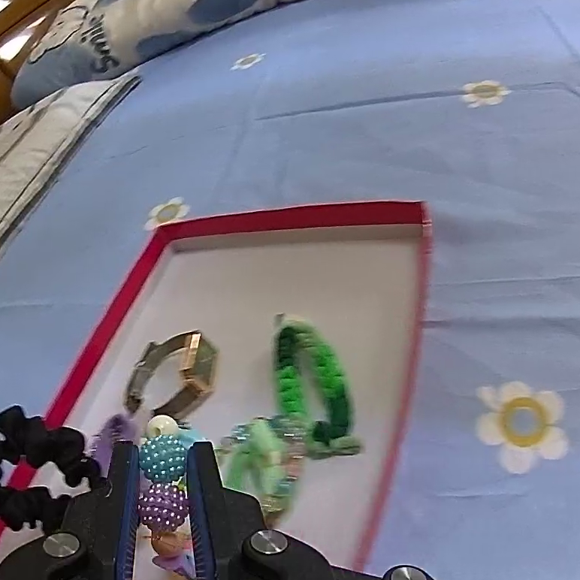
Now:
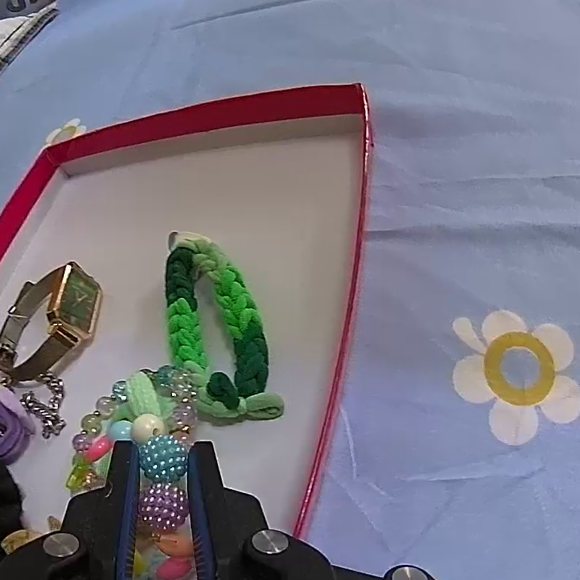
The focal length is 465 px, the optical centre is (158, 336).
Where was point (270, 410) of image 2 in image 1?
[352, 448]
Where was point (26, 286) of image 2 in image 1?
[151, 345]
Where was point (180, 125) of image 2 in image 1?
[278, 221]
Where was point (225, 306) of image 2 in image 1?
[321, 373]
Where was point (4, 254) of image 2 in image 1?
[126, 315]
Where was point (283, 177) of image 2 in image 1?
[360, 273]
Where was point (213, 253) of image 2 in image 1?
[313, 333]
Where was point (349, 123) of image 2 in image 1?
[411, 232]
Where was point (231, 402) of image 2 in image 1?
[327, 442]
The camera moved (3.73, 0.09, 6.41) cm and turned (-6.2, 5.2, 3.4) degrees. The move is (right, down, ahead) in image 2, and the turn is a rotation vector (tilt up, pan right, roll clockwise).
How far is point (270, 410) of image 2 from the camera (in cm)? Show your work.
Same point in image 1: (352, 448)
Lens distortion: too large to triangulate
Depth ≈ 15.0 cm
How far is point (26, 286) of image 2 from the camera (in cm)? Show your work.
Same point in image 1: (151, 345)
Lens distortion: small
Corrected for the turn = (151, 345) rotated by (6.2, -5.2, -3.4) degrees = (108, 296)
Disparity in x = 108 − 26 = 82 px
Pixels from centre = 108 − 158 = -50 px
Depth = (focal length × move right − pixels from centre × move ahead) ÷ disparity = (465 × 3.73 − (-50) × 6.41) ÷ 82 = (1734.45 − (-320.5)) ÷ 82 = 2054.95 ÷ 82 = 25.1 cm
